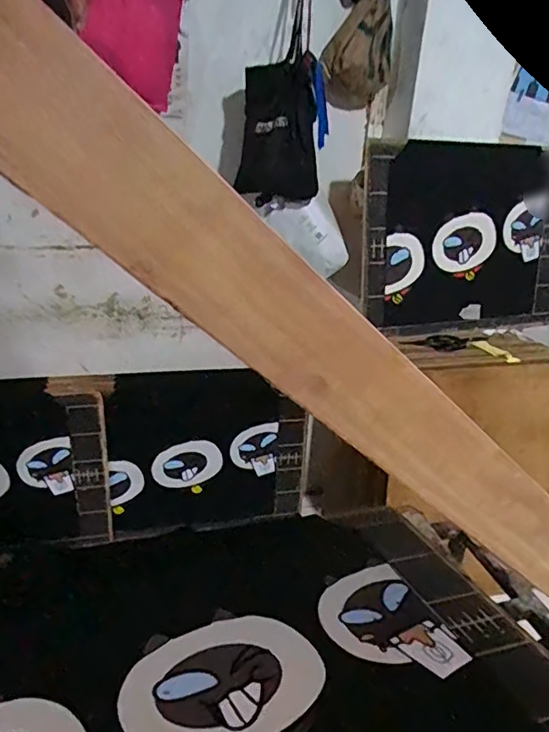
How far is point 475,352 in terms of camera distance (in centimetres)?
172.9

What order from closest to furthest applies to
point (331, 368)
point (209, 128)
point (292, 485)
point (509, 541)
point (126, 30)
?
point (331, 368), point (509, 541), point (126, 30), point (209, 128), point (292, 485)

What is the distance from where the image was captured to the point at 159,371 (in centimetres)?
192.2

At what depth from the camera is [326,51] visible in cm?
159.3

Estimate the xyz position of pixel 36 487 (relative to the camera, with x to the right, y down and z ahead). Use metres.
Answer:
(-0.808, 0.413, 1.855)

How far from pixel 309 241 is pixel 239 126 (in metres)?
0.387

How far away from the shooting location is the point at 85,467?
6.146 feet

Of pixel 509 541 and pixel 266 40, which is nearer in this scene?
pixel 509 541

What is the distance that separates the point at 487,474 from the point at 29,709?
0.559 metres

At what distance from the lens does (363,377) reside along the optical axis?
201mm

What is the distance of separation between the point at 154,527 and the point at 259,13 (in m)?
1.690

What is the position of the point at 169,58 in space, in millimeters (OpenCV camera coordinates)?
(-282, -831, 1473)

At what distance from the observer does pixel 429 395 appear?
0.697ft

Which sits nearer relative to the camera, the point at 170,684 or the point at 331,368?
the point at 331,368

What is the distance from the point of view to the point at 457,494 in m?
0.243

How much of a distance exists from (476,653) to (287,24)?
1.631 metres

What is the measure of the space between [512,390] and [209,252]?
1.675 meters

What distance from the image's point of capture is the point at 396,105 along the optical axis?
1731mm

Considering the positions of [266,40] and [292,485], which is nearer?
[266,40]

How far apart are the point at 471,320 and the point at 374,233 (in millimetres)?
520

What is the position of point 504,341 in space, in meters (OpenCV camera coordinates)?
(0.783, -0.085, 1.858)

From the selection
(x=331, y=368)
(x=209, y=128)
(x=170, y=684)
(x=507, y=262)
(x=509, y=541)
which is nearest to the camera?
(x=331, y=368)

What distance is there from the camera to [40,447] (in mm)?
1839
